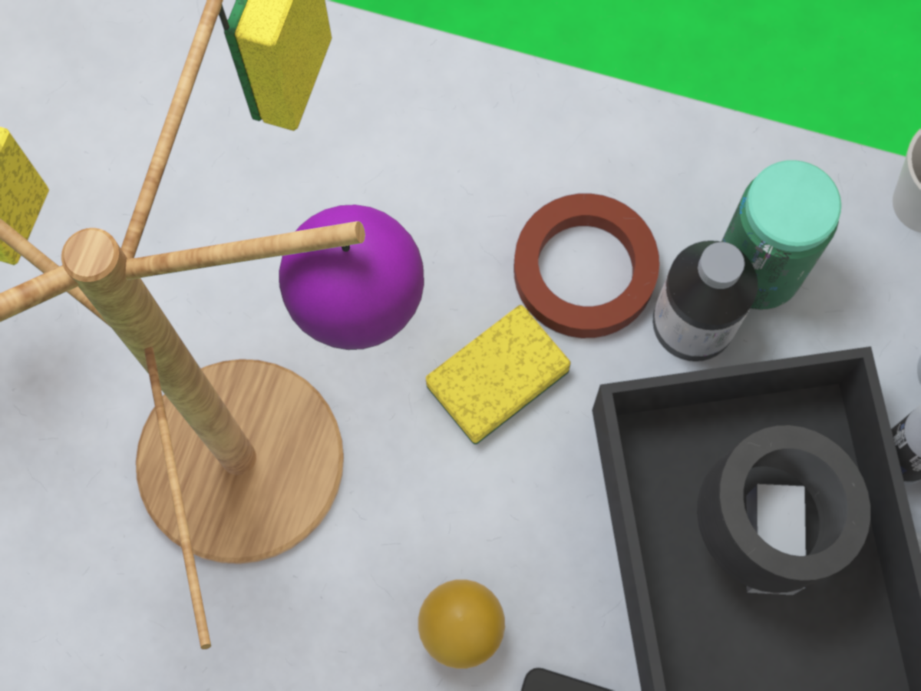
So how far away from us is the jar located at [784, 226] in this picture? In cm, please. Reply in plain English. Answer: The camera sees the jar located at [784, 226] at a depth of 99 centimeters.
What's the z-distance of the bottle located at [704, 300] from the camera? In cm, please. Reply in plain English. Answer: The bottle located at [704, 300] has a depth from the camera of 101 centimeters.
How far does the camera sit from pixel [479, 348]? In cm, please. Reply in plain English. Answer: From the lens, pixel [479, 348] is about 108 centimeters away.
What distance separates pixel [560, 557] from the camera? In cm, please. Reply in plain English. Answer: The camera sees pixel [560, 557] at a depth of 106 centimeters.
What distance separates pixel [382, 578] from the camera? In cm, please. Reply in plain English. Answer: The camera depth at pixel [382, 578] is 106 centimeters.
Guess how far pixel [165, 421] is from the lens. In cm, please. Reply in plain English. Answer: The distance between the lens and pixel [165, 421] is 72 centimeters.
